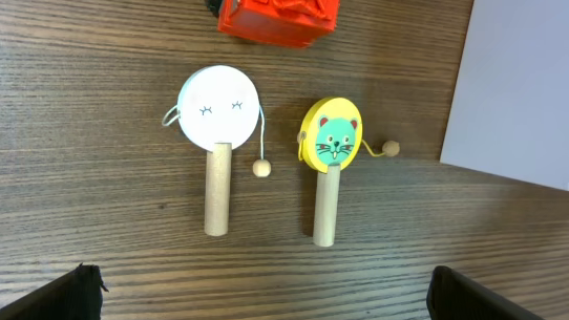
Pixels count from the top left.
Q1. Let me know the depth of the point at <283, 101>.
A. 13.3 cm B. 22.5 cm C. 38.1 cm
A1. B

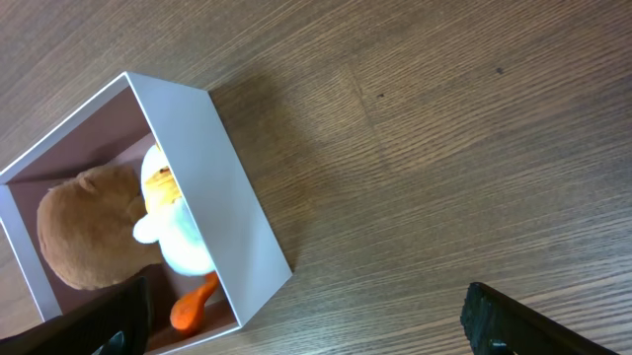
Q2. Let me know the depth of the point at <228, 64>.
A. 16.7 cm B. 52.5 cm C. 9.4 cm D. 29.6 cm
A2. D

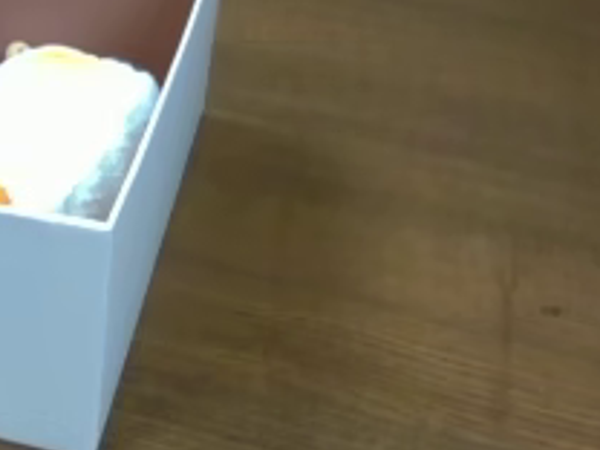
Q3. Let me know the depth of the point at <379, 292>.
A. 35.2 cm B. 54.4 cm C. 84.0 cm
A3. A

